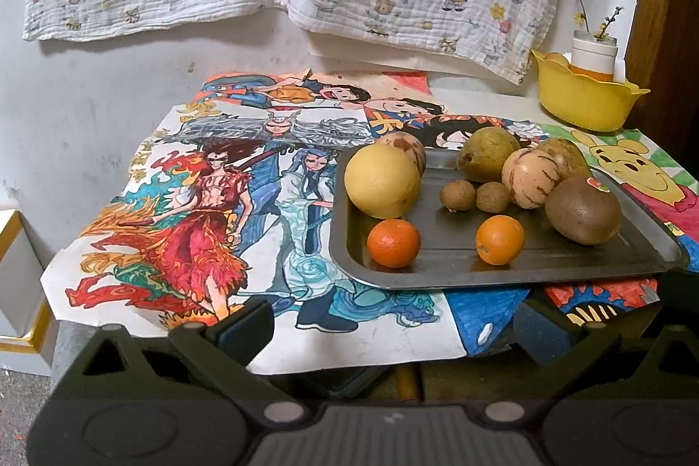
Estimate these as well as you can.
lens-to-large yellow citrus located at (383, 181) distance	10.4 inches.
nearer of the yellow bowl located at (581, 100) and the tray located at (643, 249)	The tray.
